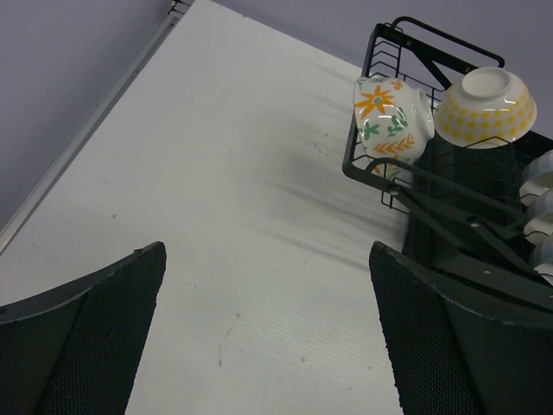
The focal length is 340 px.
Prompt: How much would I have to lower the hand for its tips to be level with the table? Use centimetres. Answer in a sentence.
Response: The drop is 27.0 cm.

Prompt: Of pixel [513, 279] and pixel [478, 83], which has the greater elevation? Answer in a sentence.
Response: It's pixel [478, 83].

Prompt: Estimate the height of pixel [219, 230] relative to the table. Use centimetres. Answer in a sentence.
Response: It's 0.0 cm up.

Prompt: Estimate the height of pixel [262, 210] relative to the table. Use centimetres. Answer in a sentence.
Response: Its height is 0.0 cm.

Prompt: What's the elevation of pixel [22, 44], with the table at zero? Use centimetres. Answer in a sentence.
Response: Its height is 11.3 cm.

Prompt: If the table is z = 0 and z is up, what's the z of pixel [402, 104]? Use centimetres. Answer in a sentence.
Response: It's 20.3 cm up.

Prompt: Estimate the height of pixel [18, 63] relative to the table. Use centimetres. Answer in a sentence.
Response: Its height is 9.9 cm.

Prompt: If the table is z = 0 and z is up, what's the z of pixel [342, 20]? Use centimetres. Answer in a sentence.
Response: Its height is 6.3 cm.

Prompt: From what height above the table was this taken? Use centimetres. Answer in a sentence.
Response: The camera is at 41.1 cm.

